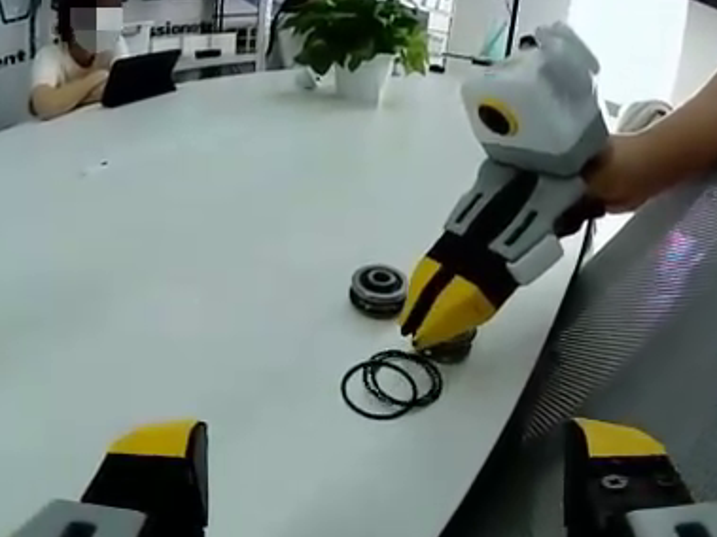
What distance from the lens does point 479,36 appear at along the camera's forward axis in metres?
4.89

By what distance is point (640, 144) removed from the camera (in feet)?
0.71

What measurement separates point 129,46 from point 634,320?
2.58 metres

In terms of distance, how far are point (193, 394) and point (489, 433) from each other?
0.17 m

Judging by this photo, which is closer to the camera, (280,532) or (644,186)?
(280,532)

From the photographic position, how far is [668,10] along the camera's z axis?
3256 mm

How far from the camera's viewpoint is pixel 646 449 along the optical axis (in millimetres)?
77

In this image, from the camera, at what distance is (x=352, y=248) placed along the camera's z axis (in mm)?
360

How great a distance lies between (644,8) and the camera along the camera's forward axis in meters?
3.47

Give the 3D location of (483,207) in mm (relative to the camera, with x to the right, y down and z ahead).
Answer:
(79, -39, 243)

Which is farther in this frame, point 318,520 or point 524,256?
point 524,256

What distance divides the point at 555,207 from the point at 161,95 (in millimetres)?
1044

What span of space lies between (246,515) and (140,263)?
0.23m

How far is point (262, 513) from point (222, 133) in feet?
2.00

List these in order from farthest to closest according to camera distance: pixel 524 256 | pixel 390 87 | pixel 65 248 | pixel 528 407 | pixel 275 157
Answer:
pixel 390 87 > pixel 275 157 > pixel 65 248 > pixel 528 407 > pixel 524 256

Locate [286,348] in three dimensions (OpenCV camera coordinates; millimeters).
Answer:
(-47, 52, 255)

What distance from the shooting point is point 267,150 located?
1.852 feet

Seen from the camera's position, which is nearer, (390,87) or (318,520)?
(318,520)

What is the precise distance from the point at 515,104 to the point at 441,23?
5.07 metres

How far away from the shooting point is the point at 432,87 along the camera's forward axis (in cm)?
125.3

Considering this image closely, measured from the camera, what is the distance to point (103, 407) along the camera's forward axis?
19.4cm

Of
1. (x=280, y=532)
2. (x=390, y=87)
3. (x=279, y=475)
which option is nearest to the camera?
(x=280, y=532)

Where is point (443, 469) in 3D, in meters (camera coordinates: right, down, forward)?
(0.042, 0.107, 0.188)
